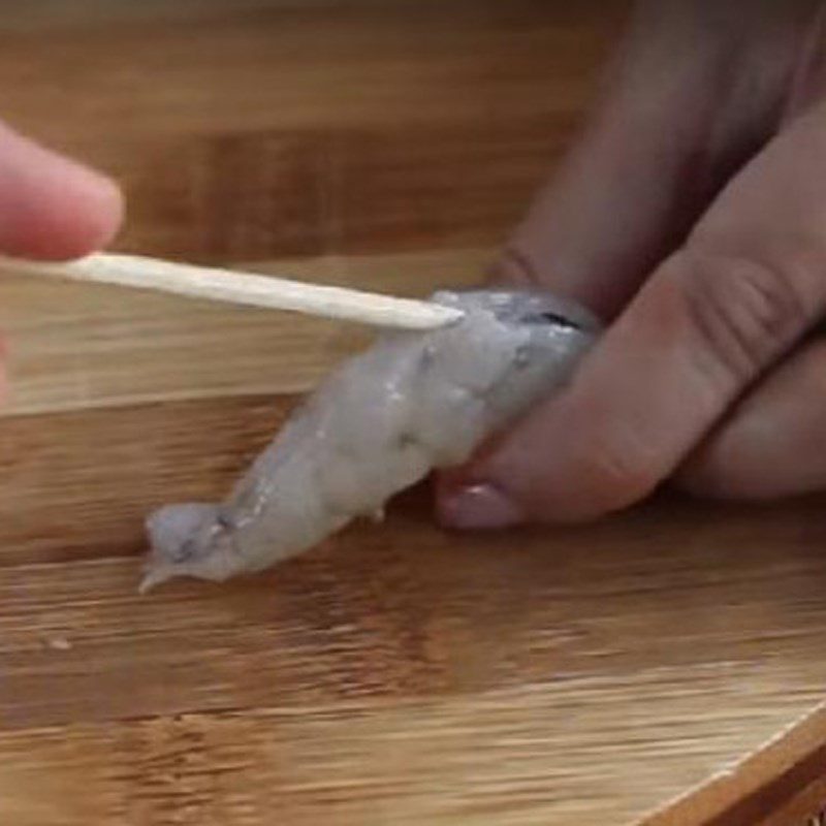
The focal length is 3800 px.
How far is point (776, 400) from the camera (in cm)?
48.7
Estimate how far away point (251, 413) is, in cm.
50.9
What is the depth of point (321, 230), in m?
0.540
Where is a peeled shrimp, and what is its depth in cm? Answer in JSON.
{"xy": [377, 433], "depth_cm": 48.3}
